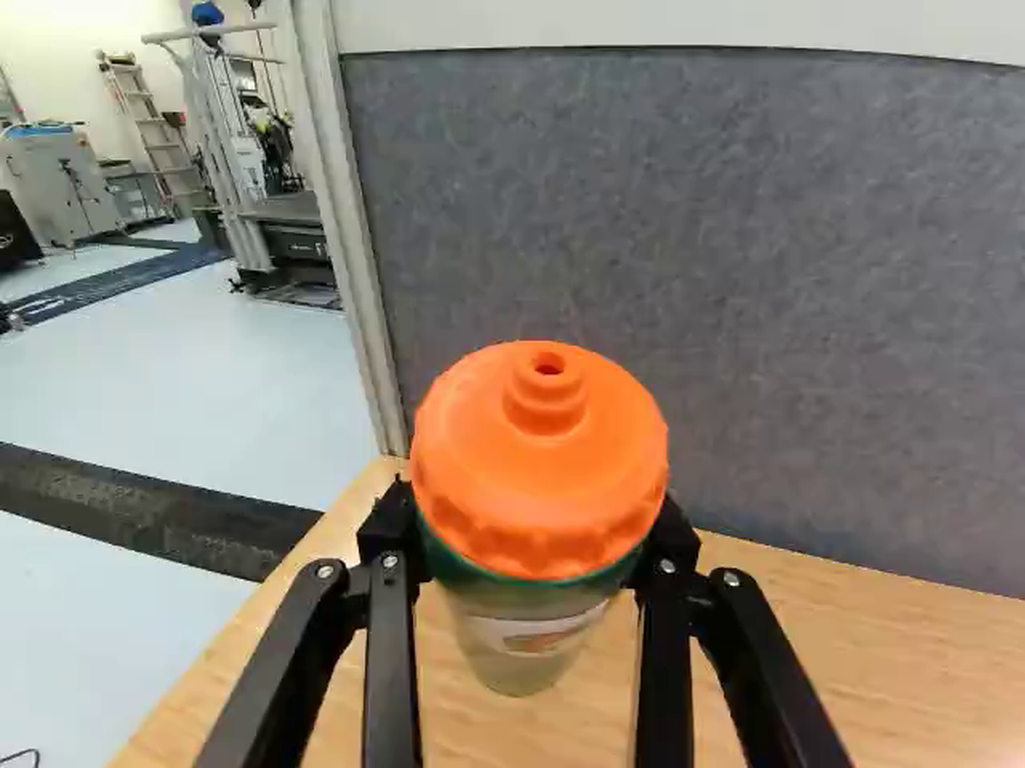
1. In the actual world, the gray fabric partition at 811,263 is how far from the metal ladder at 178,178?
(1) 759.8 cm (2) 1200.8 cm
1
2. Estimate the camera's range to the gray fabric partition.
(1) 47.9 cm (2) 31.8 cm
2
